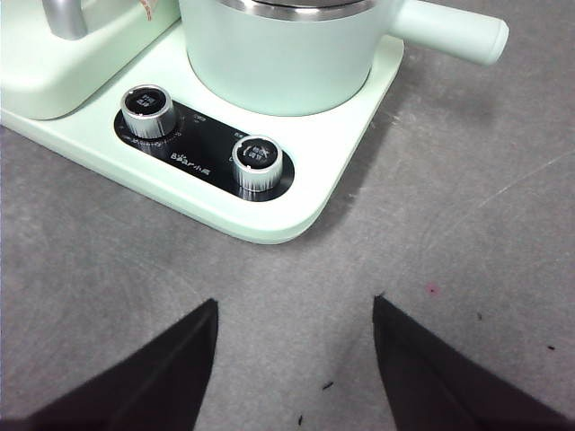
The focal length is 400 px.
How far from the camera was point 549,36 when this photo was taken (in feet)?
1.613

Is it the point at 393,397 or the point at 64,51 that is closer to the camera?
the point at 393,397

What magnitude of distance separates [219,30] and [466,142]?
0.252 metres

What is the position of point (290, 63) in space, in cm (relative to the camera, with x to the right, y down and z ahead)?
(-0.3, -10.0, 26.9)

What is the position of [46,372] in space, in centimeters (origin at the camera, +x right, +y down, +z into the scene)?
(-15.5, 9.9, 25.3)

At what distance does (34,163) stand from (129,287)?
14.0 centimetres

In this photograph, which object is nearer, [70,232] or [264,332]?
[264,332]

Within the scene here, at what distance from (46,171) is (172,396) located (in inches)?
12.03

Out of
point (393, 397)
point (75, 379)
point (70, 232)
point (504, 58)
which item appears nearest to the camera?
point (393, 397)

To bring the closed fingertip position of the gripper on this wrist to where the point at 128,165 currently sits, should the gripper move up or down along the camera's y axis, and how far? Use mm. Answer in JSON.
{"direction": "up", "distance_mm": 62}

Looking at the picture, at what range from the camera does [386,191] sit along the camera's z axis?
0.350 metres

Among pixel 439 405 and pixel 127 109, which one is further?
pixel 127 109

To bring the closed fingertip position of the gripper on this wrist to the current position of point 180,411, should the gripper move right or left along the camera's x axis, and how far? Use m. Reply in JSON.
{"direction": "left", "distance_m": 0.027}

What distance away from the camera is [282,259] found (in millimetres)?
308

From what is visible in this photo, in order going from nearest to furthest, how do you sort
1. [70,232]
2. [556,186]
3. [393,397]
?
1. [393,397]
2. [70,232]
3. [556,186]

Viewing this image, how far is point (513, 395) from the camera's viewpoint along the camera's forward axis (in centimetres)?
7.3

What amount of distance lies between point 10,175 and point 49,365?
0.160m

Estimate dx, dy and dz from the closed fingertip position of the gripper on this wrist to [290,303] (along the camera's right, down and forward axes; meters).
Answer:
(-0.004, 0.034, 0.168)

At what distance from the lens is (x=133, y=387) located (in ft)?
0.248

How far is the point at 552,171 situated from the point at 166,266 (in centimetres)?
35.1

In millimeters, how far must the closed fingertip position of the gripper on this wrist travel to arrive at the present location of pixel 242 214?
149

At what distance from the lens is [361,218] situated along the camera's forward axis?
333mm

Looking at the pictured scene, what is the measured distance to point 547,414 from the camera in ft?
0.221

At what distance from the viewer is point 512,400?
7.1 cm

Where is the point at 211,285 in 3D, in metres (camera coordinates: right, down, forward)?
(-0.060, 0.051, 0.292)

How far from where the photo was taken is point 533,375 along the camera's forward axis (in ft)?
0.916

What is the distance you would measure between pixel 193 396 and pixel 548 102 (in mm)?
467
